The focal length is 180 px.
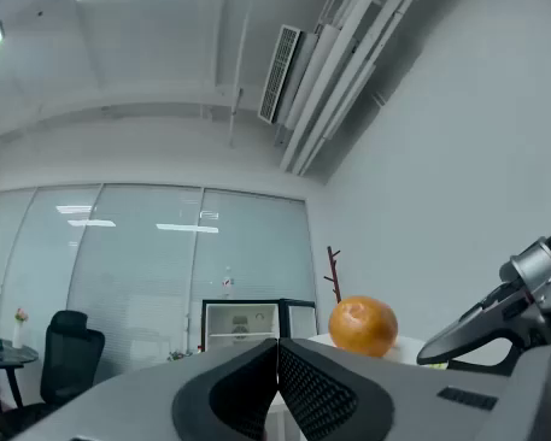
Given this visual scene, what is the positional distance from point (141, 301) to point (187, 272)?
0.426m

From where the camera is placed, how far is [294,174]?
7.021 ft

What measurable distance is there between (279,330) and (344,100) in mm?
1799

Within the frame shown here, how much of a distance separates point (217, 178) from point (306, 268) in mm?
1258

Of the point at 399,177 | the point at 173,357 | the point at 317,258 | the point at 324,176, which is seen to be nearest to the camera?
the point at 173,357

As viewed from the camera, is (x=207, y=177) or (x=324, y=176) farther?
(x=324, y=176)

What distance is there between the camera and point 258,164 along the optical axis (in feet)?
6.820

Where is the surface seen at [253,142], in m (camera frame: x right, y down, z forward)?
(-0.269, -0.983, 2.244)

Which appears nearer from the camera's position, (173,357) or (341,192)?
(173,357)

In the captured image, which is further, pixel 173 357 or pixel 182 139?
pixel 182 139

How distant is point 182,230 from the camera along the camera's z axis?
4.829 feet

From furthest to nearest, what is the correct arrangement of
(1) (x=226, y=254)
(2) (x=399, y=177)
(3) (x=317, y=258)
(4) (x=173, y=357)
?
(3) (x=317, y=258), (1) (x=226, y=254), (2) (x=399, y=177), (4) (x=173, y=357)

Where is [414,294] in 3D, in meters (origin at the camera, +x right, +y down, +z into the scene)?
(0.848, 0.423, 0.883)

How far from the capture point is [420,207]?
954 mm

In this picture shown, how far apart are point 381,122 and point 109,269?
2.517 meters

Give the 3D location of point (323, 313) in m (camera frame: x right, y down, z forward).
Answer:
(0.422, 0.799, 1.404)

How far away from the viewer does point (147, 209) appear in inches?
58.41

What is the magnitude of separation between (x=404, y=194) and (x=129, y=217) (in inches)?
86.37

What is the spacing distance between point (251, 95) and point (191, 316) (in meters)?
2.330

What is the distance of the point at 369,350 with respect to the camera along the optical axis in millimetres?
142

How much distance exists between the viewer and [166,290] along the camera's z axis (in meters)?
1.196

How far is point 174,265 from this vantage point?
4.291ft

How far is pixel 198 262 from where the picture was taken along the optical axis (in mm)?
1379
